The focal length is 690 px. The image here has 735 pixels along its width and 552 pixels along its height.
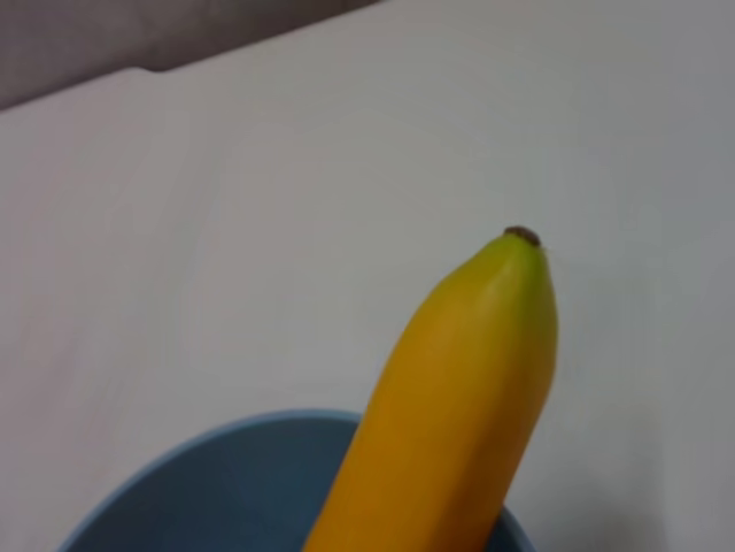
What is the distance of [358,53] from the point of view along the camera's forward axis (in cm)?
47.8

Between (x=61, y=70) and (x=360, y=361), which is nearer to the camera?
(x=360, y=361)

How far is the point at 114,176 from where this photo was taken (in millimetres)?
520

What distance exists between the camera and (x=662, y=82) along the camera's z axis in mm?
338

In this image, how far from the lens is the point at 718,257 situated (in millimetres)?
269

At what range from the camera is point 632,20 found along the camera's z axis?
37.6 cm

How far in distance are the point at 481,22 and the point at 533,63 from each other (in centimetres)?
6.6

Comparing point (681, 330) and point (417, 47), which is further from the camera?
point (417, 47)

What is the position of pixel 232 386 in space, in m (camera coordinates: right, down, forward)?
(-0.069, 0.053, 0.336)

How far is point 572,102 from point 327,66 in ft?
0.64

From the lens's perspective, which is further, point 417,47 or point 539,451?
point 417,47

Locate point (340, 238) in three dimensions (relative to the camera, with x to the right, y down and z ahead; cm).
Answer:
(-1.9, -2.1, 36.9)

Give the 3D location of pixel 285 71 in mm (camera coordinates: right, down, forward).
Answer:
(-65, -149, 506)

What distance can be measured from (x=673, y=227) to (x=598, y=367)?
0.07 m

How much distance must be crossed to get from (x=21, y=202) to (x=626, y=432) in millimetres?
498

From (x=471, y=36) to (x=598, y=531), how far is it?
12.15 inches

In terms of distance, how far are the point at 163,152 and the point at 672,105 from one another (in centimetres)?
34.5

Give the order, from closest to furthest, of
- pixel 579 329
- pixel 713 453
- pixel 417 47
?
pixel 713 453 < pixel 579 329 < pixel 417 47

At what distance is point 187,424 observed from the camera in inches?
13.14

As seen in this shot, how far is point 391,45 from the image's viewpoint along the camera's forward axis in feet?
1.53

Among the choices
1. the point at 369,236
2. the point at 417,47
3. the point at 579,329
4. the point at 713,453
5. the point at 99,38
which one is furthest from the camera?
the point at 99,38

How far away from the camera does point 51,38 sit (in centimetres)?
59.9

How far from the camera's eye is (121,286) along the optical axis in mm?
429
